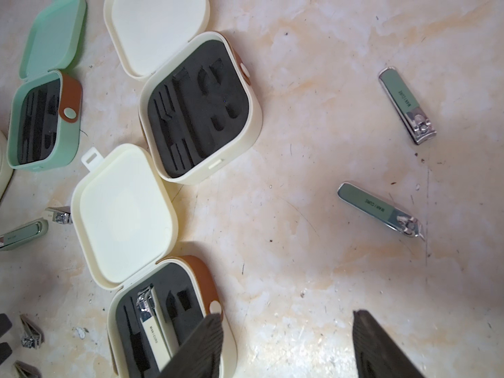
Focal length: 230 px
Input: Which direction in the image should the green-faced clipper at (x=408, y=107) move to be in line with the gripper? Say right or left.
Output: left
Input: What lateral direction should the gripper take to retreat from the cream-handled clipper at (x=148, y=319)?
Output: right
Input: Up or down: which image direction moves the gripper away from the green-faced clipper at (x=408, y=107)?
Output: down
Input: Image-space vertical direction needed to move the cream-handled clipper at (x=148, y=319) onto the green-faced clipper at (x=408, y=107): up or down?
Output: up
